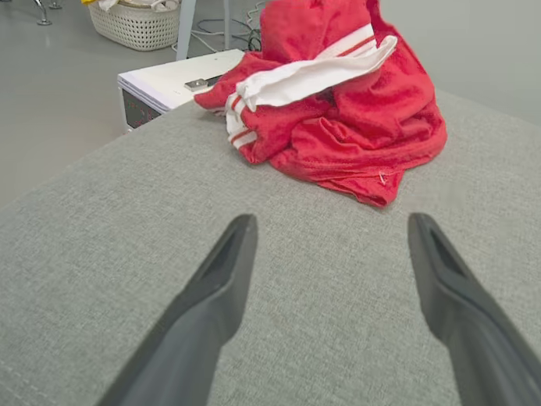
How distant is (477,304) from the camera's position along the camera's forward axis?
0.069 m

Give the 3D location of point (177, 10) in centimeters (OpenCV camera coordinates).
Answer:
(-30.3, -63.5, 128.5)

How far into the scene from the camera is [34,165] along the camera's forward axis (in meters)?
0.878

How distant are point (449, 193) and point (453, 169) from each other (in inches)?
1.45

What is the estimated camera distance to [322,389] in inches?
7.12

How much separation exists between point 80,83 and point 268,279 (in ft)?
3.856

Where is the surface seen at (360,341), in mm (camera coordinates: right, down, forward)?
(47, 73, 196)

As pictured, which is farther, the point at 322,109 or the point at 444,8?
the point at 444,8

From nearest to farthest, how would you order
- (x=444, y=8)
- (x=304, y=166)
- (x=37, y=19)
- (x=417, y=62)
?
(x=304, y=166), (x=417, y=62), (x=444, y=8), (x=37, y=19)

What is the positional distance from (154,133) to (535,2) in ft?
1.992

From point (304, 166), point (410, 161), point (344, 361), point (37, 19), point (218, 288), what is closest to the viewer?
point (218, 288)

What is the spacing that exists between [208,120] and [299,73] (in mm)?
115

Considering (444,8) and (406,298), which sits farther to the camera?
(444,8)

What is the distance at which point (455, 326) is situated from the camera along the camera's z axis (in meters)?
0.070

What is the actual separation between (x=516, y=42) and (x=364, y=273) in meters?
0.592

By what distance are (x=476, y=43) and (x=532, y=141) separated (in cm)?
34.6

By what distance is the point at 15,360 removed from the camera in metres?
0.201

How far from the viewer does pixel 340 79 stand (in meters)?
0.270

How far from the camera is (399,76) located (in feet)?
1.031

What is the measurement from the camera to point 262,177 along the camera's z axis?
0.285 meters

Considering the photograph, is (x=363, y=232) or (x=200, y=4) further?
(x=200, y=4)

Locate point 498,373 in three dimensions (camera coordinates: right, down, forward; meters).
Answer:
(0.037, 0.028, 0.057)

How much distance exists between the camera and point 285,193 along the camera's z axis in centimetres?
27.2
